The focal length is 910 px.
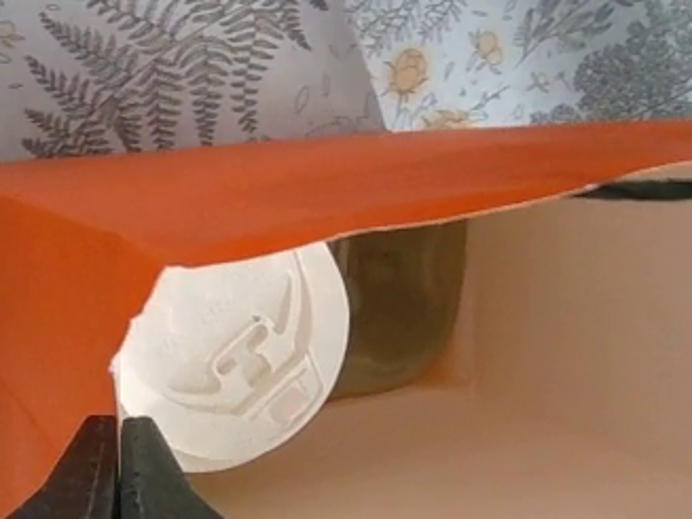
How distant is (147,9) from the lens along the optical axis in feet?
1.226

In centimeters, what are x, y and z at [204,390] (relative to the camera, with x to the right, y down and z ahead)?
(-4.1, 3.8, 26.2)

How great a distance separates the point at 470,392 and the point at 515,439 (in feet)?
0.128

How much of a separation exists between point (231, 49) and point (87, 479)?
1.024 ft

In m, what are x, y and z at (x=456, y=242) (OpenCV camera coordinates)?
(0.042, -0.006, 0.392)

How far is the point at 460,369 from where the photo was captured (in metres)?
0.396

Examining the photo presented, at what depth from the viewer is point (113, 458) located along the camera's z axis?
11.8cm

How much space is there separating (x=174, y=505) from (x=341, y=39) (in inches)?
13.63

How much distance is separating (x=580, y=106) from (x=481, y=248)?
142mm

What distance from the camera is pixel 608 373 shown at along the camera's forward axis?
33.7cm

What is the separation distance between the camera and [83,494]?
0.326 feet

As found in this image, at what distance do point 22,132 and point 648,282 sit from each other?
0.233m

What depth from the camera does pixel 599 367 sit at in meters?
0.340

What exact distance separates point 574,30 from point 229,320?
11.44 inches

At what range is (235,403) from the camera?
0.890 feet

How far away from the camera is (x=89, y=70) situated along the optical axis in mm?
364

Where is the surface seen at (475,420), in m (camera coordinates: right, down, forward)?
(0.048, 0.063, 0.373)

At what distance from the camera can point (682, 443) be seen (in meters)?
0.319
